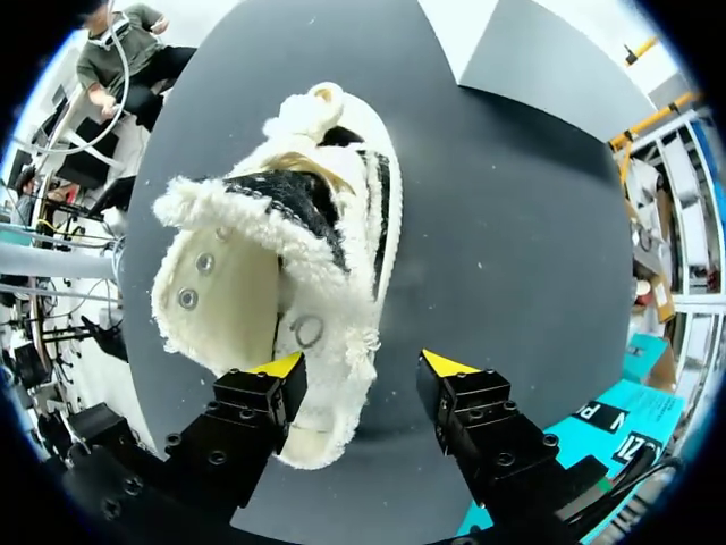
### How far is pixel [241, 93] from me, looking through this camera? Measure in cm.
roughly 17.8 cm

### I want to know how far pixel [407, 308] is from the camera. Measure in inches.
roughly 6.8 in

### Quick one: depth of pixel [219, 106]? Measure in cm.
roughly 17.7 cm

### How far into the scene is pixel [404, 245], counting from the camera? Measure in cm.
roughly 17.4 cm

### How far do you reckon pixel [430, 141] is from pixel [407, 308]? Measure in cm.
roughly 14.0 cm

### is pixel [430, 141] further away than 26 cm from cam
no

